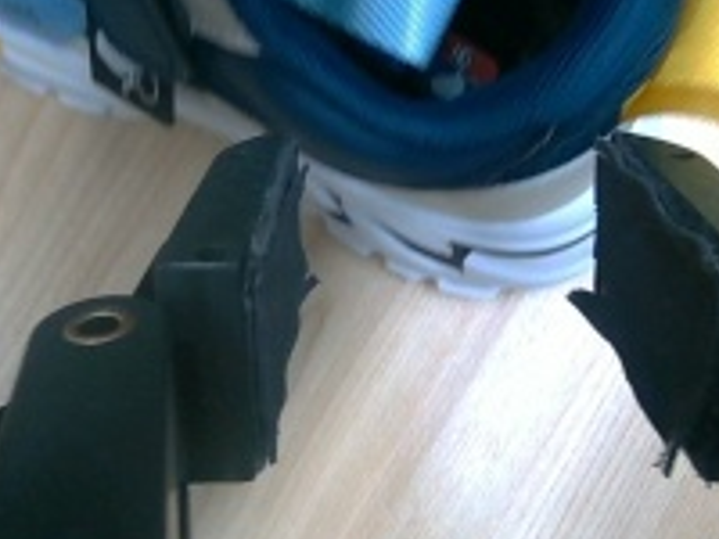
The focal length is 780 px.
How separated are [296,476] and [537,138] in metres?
0.121

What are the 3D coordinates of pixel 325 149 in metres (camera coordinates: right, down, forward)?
(-0.006, -0.021, 0.136)

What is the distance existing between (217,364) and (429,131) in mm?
58

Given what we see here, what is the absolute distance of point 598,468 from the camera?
0.203 m

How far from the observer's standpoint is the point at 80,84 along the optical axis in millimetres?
187

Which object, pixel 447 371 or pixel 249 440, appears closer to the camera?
pixel 249 440

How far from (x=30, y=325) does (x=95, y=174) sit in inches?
1.58

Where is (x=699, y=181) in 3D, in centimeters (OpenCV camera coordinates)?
(4.0, -1.0, 9.0)

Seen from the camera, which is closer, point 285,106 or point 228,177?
point 228,177

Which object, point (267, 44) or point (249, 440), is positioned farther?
point (267, 44)

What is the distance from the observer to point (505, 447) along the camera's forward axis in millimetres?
202

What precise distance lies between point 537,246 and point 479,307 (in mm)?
38

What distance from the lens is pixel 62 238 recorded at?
198mm

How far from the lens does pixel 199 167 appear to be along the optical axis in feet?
0.658

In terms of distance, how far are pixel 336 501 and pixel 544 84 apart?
12.5cm

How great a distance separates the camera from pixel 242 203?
3.58 inches

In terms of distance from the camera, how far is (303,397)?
0.654 ft

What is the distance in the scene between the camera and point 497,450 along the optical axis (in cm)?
20.2

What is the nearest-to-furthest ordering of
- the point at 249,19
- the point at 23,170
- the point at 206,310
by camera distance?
the point at 206,310, the point at 249,19, the point at 23,170

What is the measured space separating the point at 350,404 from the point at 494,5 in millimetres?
103

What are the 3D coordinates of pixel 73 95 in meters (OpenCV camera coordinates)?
(-0.071, -0.043, 0.194)

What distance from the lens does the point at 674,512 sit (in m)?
0.204

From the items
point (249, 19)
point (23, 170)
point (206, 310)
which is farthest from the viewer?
point (23, 170)
